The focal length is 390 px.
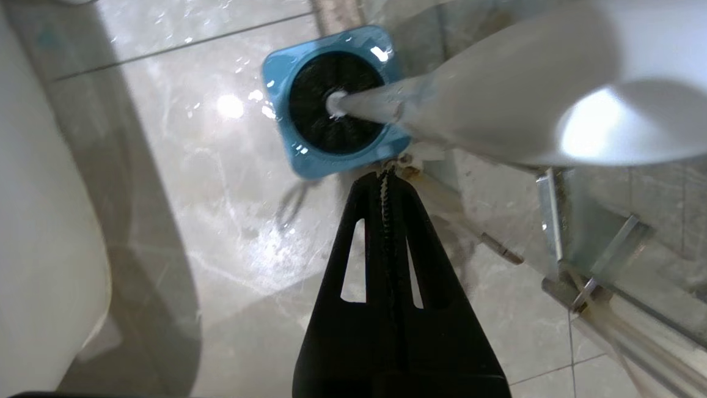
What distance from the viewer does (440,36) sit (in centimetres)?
46.0

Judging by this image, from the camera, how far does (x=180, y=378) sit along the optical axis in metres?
0.53

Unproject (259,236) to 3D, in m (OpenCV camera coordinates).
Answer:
(-0.120, 0.048, 0.499)

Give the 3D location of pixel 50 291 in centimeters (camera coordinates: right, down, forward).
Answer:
(-29.3, 8.9, 36.7)

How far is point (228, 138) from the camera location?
1.511 ft

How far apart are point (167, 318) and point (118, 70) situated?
1.010 ft

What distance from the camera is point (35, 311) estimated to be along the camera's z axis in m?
0.34

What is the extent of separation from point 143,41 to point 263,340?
398 millimetres

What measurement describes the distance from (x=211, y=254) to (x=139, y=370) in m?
0.20

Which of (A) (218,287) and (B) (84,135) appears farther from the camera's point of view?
(A) (218,287)

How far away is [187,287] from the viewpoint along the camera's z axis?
49.8cm

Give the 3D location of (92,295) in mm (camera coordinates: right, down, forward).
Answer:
(-299, 110, 437)

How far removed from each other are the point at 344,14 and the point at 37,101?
336mm

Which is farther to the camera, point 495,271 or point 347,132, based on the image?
point 495,271

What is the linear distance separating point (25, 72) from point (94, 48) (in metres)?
0.07

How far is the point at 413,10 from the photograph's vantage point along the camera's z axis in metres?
0.45

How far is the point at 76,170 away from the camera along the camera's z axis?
435mm

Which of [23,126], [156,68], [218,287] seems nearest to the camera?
[23,126]

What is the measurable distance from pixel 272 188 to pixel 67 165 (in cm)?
22.5

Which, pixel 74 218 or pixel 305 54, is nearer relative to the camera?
pixel 305 54

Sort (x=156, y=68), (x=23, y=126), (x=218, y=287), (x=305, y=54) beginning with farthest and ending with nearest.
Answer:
(x=218, y=287) → (x=156, y=68) → (x=23, y=126) → (x=305, y=54)

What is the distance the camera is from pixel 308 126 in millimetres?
312

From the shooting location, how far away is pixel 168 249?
48.0 cm
